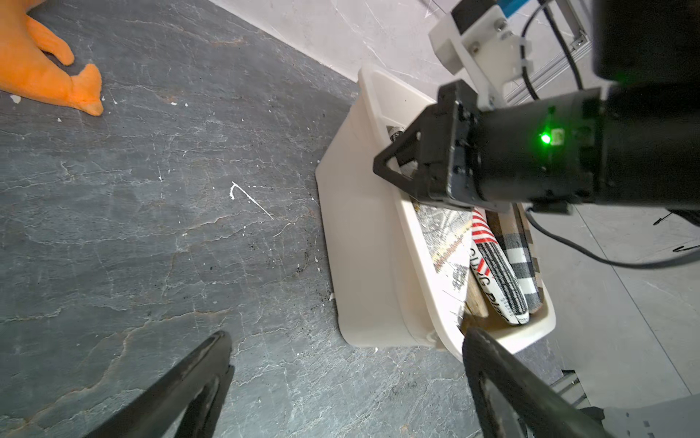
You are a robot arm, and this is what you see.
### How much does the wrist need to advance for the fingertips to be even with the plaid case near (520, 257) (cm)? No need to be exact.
17 centimeters

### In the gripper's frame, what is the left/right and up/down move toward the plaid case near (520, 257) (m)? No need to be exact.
0.20 meters to the right / 0.09 meters down

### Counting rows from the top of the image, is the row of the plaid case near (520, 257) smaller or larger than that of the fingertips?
smaller

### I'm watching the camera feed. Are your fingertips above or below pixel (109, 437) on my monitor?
above

